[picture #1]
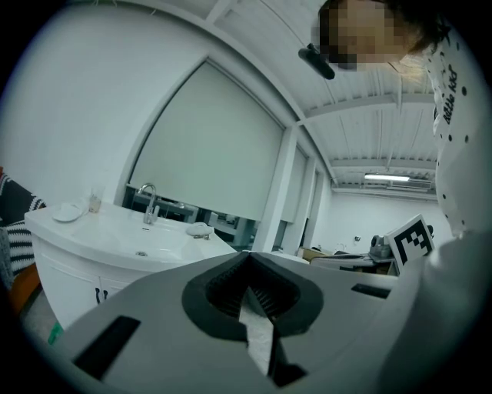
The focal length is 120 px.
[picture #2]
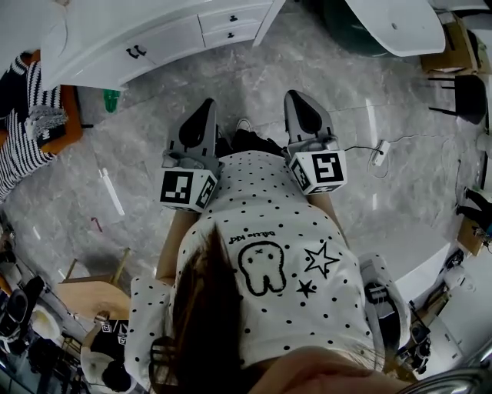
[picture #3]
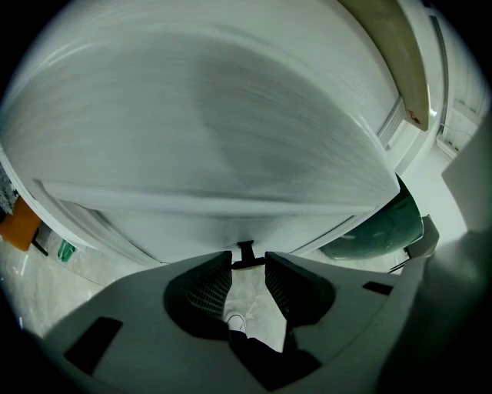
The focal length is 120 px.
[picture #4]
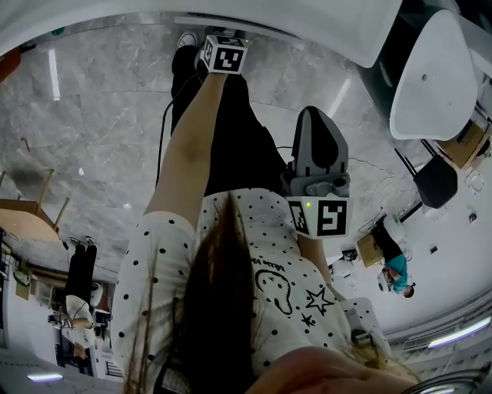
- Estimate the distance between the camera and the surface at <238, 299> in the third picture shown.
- 0.46 m
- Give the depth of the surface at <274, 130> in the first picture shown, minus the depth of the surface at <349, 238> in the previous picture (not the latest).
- 1.09 m
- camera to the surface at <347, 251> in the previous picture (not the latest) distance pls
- 0.66 m
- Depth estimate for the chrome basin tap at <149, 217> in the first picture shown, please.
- 0.59 m
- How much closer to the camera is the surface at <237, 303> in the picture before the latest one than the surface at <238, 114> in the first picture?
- 0.77 m
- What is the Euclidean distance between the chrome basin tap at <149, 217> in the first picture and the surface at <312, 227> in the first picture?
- 3.27 m
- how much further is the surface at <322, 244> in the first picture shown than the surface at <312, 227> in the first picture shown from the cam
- 0.72 m
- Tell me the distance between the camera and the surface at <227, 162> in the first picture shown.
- 1.21 m
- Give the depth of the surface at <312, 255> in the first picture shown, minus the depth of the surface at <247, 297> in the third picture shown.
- 1.24 m
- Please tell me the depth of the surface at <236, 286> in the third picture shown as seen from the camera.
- 0.49 m
